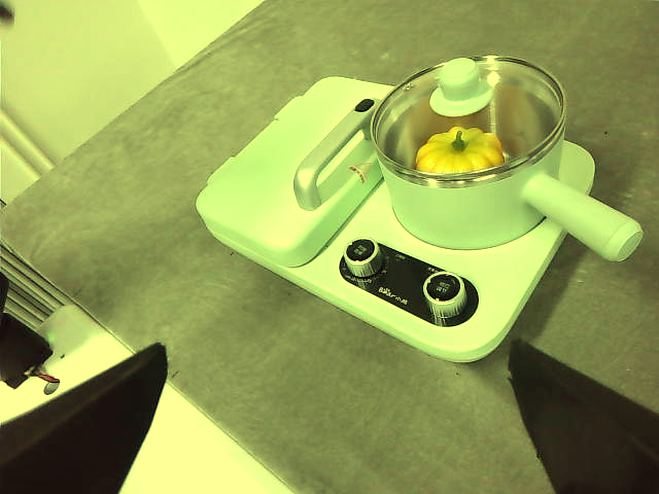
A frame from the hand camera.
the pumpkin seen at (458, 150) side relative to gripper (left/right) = right
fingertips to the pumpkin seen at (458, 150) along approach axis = 31.9cm
